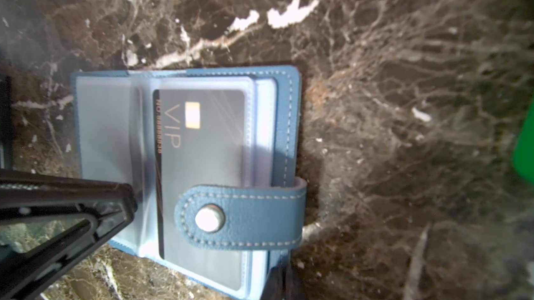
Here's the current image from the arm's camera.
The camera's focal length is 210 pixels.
To point right at the card holder at column 262, row 225, the image-frame shift for the gripper is up.
Along the tool axis, the black plastic VIP credit card sits beyond the tool tip by 1.2 inches.
The alignment correction needed for the black plastic VIP credit card in the tool frame is 1.4 inches left and 2.3 inches up.
